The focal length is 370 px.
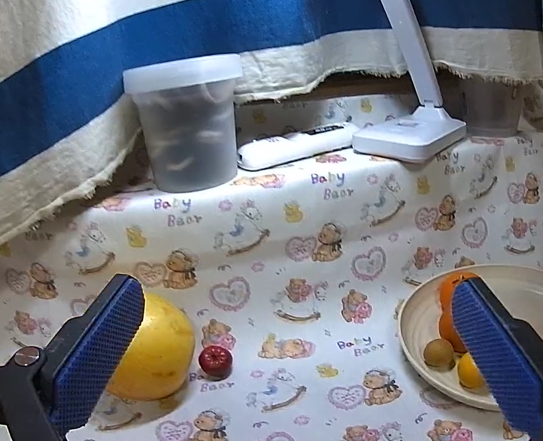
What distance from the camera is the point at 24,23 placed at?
0.193 meters

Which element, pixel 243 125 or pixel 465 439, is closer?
pixel 465 439

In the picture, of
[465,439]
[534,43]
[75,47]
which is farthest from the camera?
[534,43]

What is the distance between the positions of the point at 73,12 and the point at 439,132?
0.343 meters

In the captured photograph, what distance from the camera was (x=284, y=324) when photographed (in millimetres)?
332

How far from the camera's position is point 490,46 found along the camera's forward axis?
0.281 m

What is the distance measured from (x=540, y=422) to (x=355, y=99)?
0.408m

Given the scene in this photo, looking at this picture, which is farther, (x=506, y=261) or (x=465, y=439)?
(x=506, y=261)

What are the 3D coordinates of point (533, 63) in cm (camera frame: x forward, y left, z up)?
(27.5, -26.5, 15.0)

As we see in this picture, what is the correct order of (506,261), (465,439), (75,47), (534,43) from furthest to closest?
(506,261)
(534,43)
(75,47)
(465,439)

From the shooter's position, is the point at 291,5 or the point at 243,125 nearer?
the point at 291,5

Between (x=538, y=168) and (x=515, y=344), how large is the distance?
404 mm

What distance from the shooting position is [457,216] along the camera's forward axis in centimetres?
35.3

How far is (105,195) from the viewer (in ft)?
0.980

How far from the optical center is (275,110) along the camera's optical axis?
0.401 m

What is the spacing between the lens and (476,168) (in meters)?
0.345

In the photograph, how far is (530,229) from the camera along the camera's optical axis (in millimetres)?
351

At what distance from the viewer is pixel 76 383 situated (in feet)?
0.238

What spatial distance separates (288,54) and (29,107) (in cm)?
22.4

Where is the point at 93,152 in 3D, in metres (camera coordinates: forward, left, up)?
(0.260, 0.140, 0.049)

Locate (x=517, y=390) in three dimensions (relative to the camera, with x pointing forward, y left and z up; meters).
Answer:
(0.064, -0.055, -0.042)

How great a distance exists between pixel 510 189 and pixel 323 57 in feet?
0.864

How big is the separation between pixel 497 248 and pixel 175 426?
0.366 m
